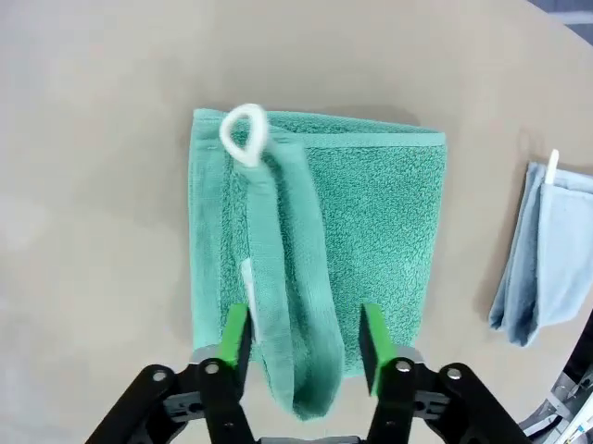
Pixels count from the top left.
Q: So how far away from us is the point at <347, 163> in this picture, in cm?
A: 17.8 cm.
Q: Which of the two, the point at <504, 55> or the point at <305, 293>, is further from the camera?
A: The point at <504, 55>.
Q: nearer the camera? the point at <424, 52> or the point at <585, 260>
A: The point at <424, 52>.
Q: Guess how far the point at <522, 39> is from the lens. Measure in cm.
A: 19.7 cm.
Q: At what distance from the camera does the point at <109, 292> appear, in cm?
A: 20.3 cm.
